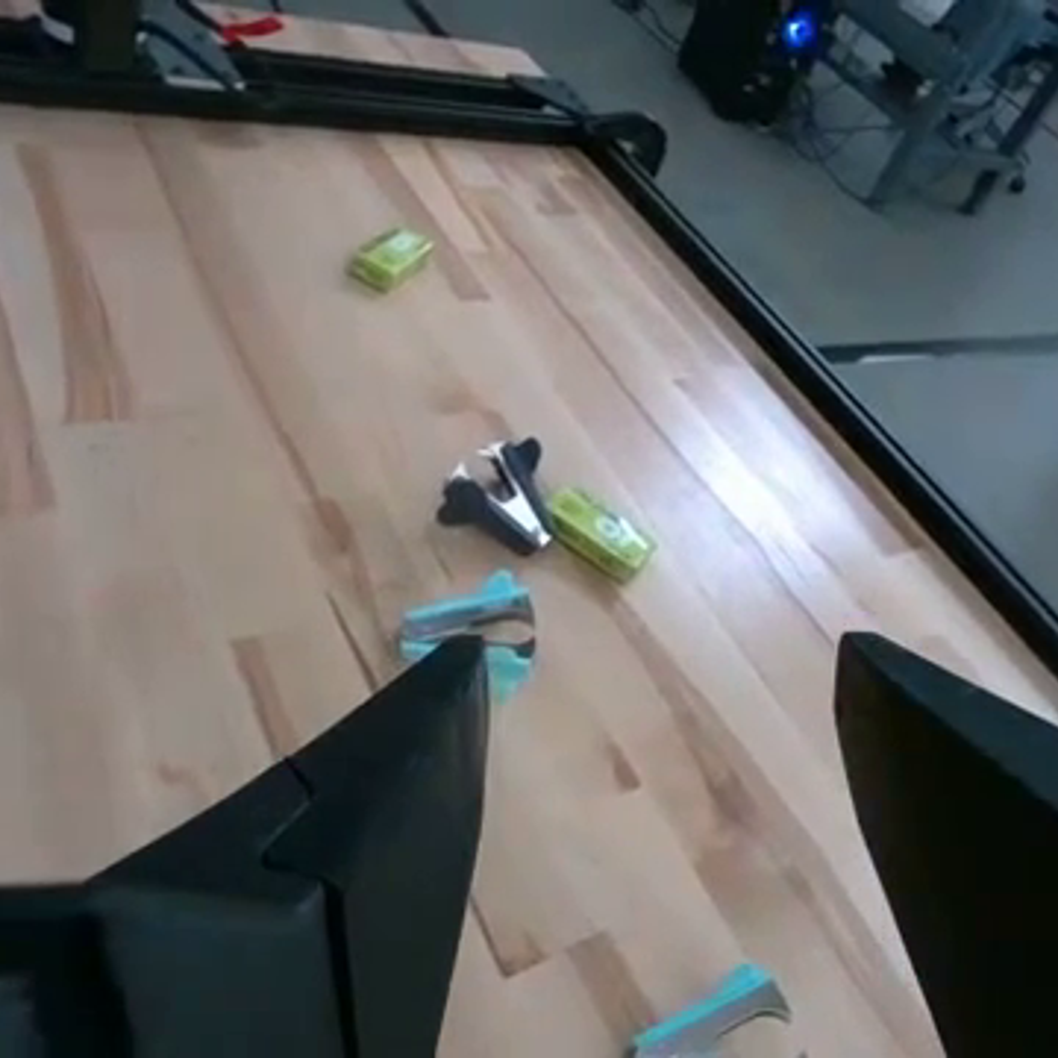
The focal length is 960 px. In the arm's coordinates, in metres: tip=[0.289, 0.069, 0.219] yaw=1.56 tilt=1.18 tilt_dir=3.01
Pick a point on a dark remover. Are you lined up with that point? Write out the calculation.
Dark remover: pixel (504, 492)
Spot straight below the gripper: below the image
Gap right in the image ≈ 0.007 m
Gap up in the image ≈ 0.272 m
Image right, in the arm's axes = (cos(yaw), sin(yaw)) = (cos(1.56), sin(1.56)) = (0.011, 1.000)
Image up, in the arm's axes = (-sin(yaw), cos(yaw)) = (-1.000, 0.011)
Move = gap right · image right + gap up · image up = 0.007 · (0.011, 1.000) + 0.272 · (-1.000, 0.011) = (-0.272, 0.010) m
Goal = tip + move = (0.289, 0.069) + (-0.272, 0.010) = (0.017, 0.079) m
Distance to move = √((-0.272)² + 0.010²) = 0.272 m
Lined up (within 0.02 m)? 0.272 ≥ 0.02, so no
